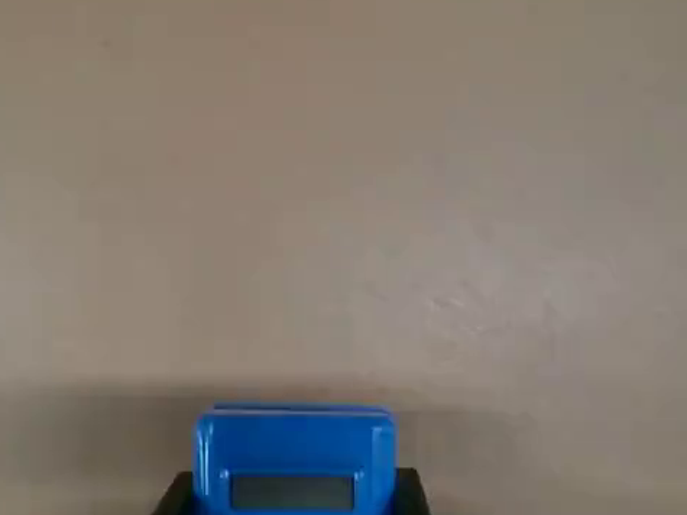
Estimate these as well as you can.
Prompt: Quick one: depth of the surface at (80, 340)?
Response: 19.8 centimetres

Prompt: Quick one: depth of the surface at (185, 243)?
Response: 20.3 centimetres

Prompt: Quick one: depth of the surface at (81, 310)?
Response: 20.0 centimetres

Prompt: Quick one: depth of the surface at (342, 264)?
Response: 19.9 centimetres

